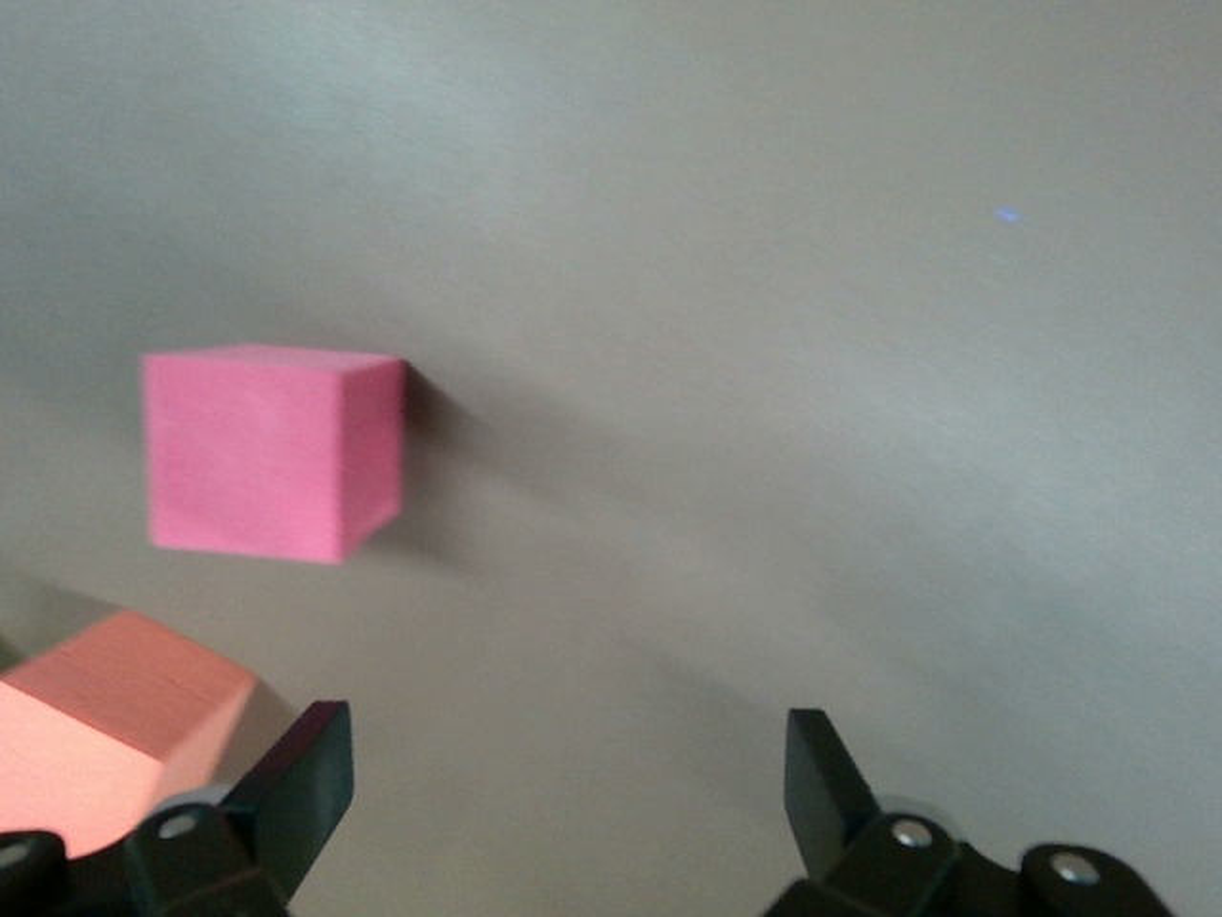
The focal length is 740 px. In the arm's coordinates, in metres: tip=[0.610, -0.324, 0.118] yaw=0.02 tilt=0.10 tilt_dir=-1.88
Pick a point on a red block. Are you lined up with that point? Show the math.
Red block: pixel (121, 717)
Where the gripper would land: (600, 568)
Gap right in the picture ≈ -0.163 m
Gap up in the picture ≈ -0.038 m
Picture right, in the arm's axes = (cos(yaw), sin(yaw)) = (cos(0.02), sin(0.02)) = (1.000, 0.020)
Picture up, in the arm's axes = (-sin(yaw), cos(yaw)) = (-0.020, 1.000)
Move = gap right * picture right + gap up * picture up = -0.163 * (1.000, 0.020) + (-0.038) * (-0.020, 1.000) = (-0.162, -0.041) m
New position = tip + move = (0.610, -0.324) + (-0.162, -0.041) = (0.448, -0.365) m
Length of the move = sqrt((-0.162)^2 + (-0.041)^2) = 0.167 m
Lined up (within 0.02 m)? 0.167 >= 0.02, so no
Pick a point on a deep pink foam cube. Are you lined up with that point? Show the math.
Deep pink foam cube: pixel (273, 440)
Where the gripper would land: (600, 568)
Gap right in the picture ≈ -0.094 m
Gap up in the picture ≈ 0.060 m
Picture right, in the arm's axes = (cos(yaw), sin(yaw)) = (cos(0.02), sin(0.02)) = (1.000, 0.020)
Picture up, in the arm's axes = (-sin(yaw), cos(yaw)) = (-0.020, 1.000)
Move = gap right * picture right + gap up * picture up = -0.094 * (1.000, 0.020) + 0.060 * (-0.020, 1.000) = (-0.095, 0.058) m
New position = tip + move = (0.610, -0.324) + (-0.095, 0.058) = (0.515, -0.266) m
Length of the move = sqrt((-0.095)^2 + 0.058^2) = 0.111 m
Lined up (within 0.02 m)? 0.111 >= 0.02, so no
